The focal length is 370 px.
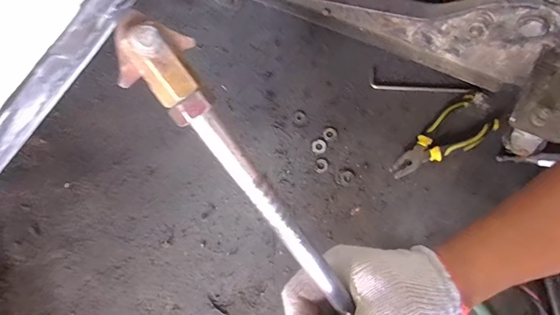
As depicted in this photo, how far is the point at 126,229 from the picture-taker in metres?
0.60

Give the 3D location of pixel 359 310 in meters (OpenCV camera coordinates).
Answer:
(0.052, 0.100, 0.241)

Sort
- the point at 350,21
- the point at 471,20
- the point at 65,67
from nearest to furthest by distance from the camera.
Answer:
the point at 65,67
the point at 471,20
the point at 350,21

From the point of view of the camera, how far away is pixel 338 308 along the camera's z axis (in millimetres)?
254

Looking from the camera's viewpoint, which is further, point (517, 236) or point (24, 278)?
point (24, 278)

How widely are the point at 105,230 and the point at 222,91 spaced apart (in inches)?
12.01

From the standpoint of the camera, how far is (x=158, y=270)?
58.4cm

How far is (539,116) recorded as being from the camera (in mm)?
511

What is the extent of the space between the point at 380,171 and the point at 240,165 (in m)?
0.43

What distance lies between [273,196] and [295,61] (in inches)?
19.88

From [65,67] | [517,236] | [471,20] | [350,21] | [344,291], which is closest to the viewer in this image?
[65,67]

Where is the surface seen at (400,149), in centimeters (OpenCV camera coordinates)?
(20.1, -1.3, 61.7)

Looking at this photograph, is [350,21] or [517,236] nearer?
[517,236]

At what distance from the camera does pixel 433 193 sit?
591 mm

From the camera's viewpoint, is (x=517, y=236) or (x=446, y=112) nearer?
(x=517, y=236)

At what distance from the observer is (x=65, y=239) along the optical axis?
60.0cm

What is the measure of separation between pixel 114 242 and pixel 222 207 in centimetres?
18.1

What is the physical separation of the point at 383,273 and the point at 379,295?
0.02 m

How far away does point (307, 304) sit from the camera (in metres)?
0.26

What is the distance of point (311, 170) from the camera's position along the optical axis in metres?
0.62

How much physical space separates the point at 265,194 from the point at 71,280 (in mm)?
506

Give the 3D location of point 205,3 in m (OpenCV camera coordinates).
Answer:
(-0.149, -0.307, 0.739)

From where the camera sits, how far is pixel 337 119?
0.64 m
